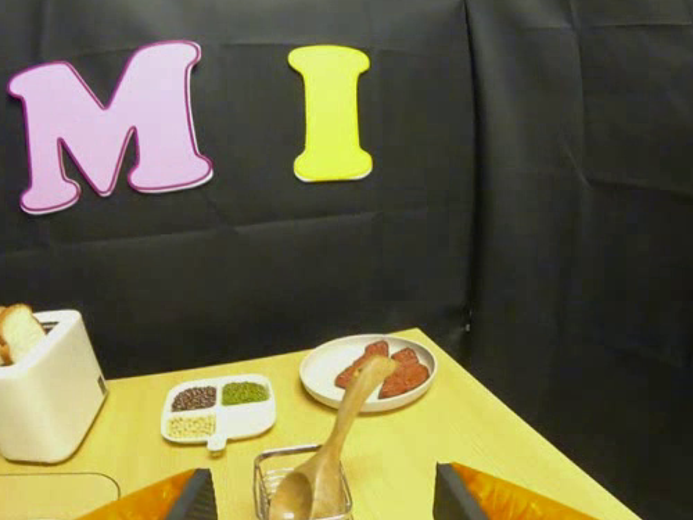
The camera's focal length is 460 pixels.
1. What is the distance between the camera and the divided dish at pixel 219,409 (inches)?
22.1 inches
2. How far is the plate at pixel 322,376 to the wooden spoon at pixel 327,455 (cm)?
31.7 centimetres
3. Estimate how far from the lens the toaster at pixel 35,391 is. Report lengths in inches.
16.3 inches
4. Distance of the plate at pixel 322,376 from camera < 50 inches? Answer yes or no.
Yes
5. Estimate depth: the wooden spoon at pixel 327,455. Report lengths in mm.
328 millimetres
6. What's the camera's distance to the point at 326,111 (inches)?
32.9 inches
